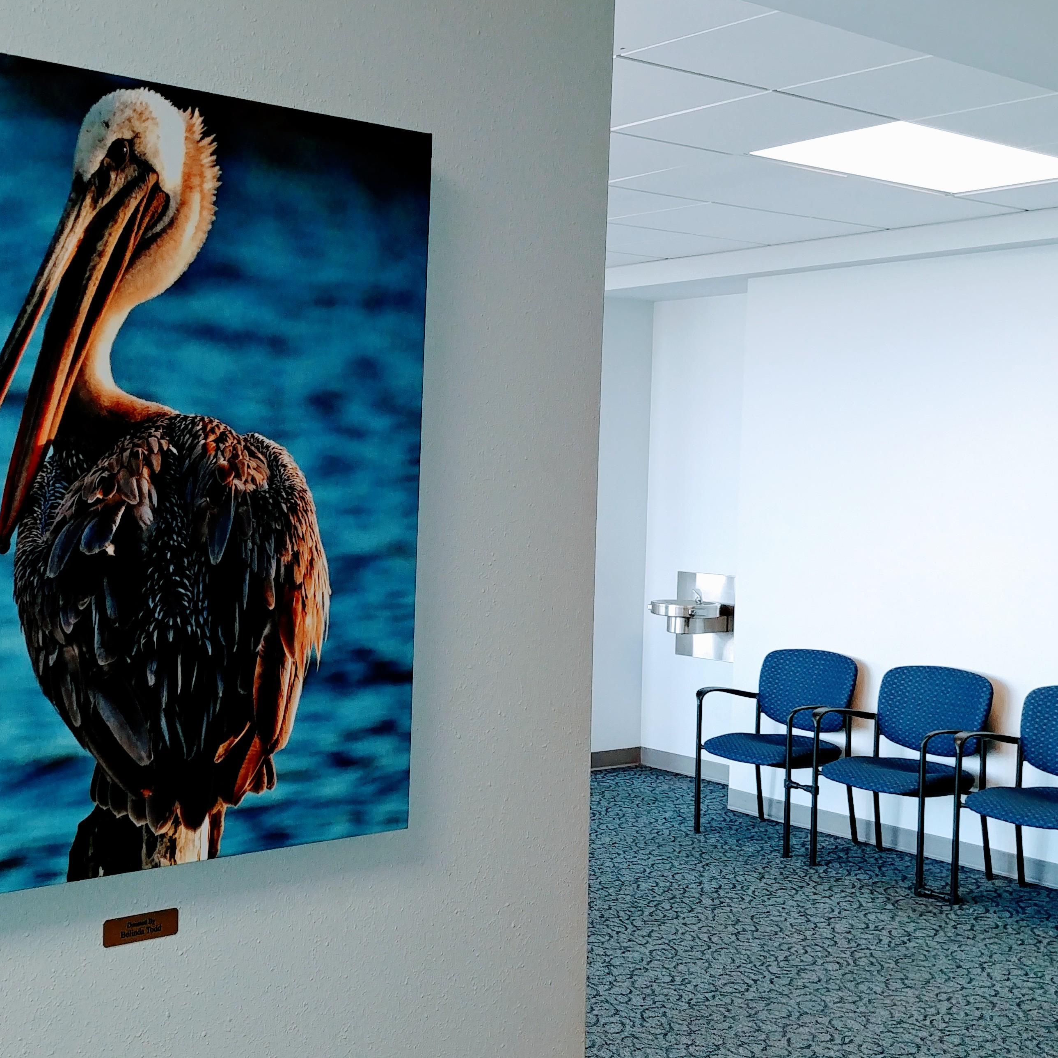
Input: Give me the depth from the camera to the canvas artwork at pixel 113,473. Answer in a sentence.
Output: The canvas artwork at pixel 113,473 appears at a camera distance of 8.3ft.
